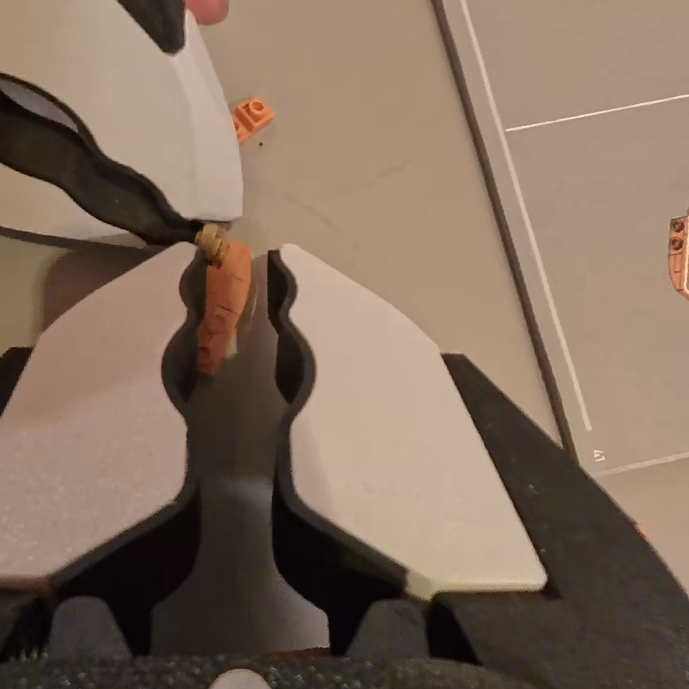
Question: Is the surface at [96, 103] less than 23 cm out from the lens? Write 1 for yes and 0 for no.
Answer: 1

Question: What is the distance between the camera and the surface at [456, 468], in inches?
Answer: ~3.2 in

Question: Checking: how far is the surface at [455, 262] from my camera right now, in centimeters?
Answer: ~16.9 cm

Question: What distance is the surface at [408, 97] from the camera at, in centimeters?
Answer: ~17.1 cm

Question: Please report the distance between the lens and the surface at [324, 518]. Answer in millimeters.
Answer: ~72 mm

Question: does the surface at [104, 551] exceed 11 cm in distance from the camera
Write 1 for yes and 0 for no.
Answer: 0

